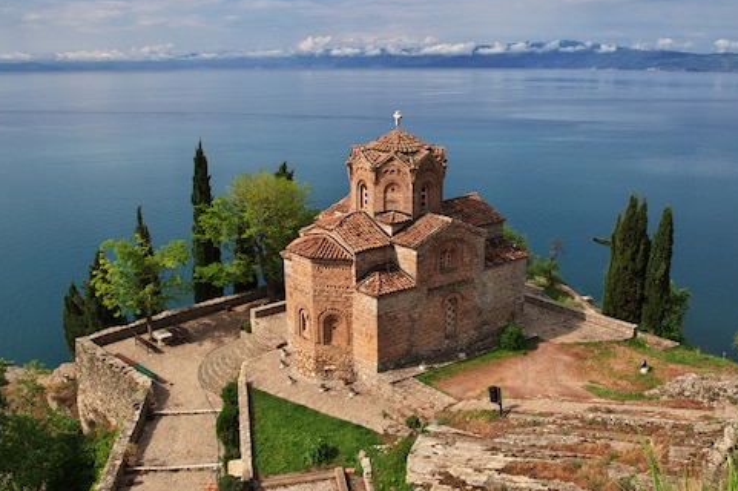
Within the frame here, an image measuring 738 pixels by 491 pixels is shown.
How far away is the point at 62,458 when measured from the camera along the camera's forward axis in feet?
74.5

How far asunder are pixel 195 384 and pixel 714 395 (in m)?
19.0

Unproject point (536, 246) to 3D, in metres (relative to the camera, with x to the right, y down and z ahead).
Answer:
(15.37, 0.07, 58.48)

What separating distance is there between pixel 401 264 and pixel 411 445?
7323mm

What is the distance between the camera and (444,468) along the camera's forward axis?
54.5 feet

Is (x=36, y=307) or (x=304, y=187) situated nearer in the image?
(x=304, y=187)

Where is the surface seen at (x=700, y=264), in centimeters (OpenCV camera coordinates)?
(2801, 163, 5312)

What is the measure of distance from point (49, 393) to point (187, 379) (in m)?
8.96

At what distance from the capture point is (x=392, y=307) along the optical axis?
23.2m

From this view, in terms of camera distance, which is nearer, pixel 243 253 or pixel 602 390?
pixel 602 390

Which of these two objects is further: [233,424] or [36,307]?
[36,307]

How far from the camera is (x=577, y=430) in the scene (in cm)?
1734

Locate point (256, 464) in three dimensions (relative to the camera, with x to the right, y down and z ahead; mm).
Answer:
(-3349, 6569, 19840)

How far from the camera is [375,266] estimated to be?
24.0 m

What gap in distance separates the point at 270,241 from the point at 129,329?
7.70 metres

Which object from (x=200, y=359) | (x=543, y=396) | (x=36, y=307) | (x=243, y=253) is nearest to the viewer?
(x=543, y=396)

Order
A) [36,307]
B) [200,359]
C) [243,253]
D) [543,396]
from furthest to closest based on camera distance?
1. [36,307]
2. [243,253]
3. [200,359]
4. [543,396]

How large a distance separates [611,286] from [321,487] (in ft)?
66.9

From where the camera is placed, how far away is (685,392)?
809 inches

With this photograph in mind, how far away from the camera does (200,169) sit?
35202mm

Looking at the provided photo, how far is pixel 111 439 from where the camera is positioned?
81.2 ft

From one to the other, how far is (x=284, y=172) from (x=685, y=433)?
26948 millimetres

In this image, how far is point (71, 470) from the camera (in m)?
23.1
